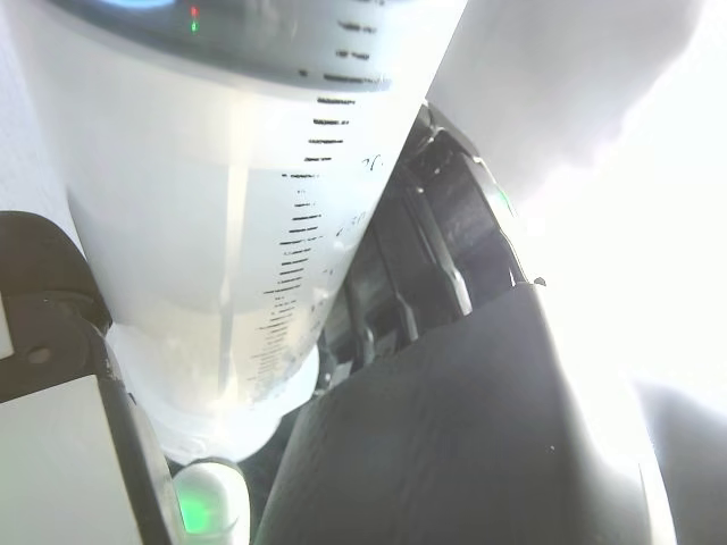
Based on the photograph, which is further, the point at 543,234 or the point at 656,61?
the point at 543,234

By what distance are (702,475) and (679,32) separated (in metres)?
0.724

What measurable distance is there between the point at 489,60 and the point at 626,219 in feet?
0.737

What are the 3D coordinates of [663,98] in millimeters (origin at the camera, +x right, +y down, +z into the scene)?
(243, -161, 315)

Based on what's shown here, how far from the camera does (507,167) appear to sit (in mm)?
384

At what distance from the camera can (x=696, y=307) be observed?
0.448 m

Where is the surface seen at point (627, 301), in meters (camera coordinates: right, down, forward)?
(0.308, 0.024, 0.466)

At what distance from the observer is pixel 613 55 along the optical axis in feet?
1.004

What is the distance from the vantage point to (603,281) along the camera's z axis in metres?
0.453

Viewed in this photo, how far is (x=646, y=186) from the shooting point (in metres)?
0.370

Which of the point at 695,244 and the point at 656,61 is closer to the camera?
the point at 656,61

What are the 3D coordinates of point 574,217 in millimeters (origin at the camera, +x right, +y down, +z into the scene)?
(209, -72, 407)

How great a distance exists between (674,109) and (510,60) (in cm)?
15.0

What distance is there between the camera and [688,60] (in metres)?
0.292

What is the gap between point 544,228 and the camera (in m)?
0.422

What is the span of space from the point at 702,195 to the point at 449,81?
27.3 centimetres

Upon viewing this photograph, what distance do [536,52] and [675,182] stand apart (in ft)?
0.618

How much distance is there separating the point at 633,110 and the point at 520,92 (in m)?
0.101

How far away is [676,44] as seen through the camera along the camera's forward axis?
0.944ft

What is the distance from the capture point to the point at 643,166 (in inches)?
14.08
